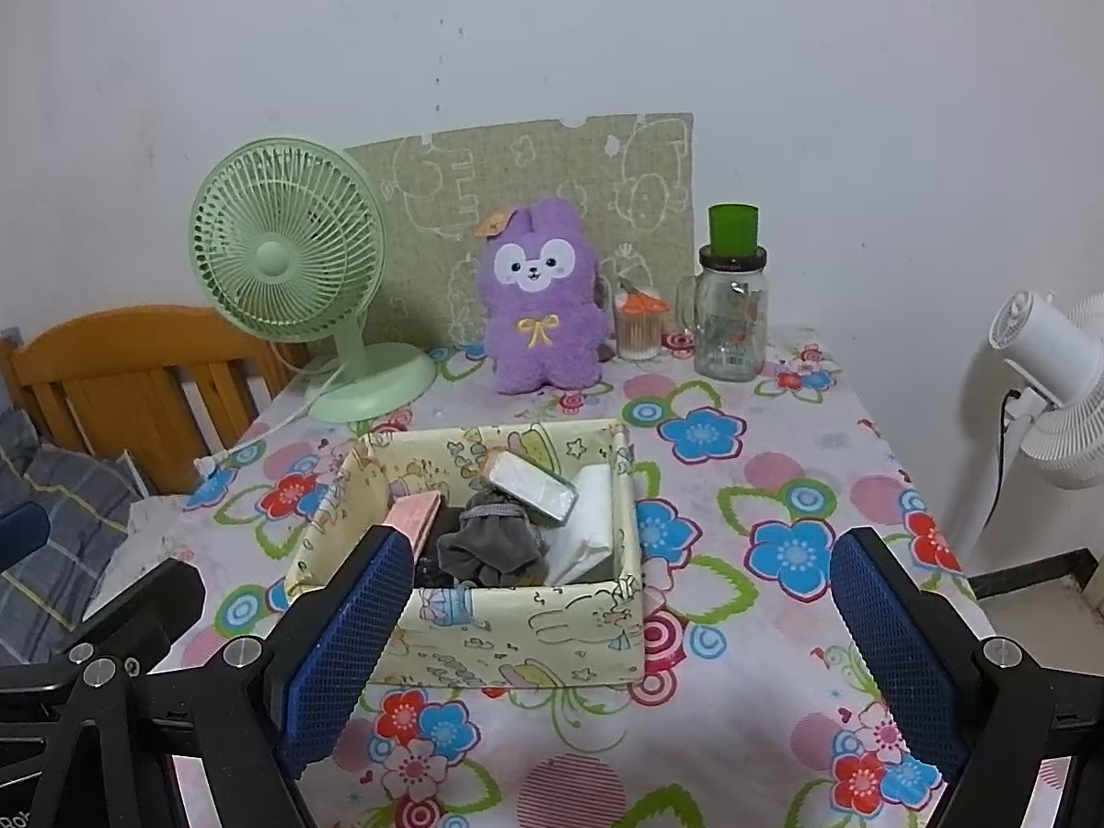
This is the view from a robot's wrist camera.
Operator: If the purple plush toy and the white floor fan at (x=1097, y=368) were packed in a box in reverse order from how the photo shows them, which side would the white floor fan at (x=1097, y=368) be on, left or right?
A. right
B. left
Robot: B
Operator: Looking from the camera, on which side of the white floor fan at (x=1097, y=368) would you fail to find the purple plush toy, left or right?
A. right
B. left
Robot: A
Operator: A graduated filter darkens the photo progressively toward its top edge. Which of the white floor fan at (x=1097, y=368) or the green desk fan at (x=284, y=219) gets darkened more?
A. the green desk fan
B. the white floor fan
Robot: A
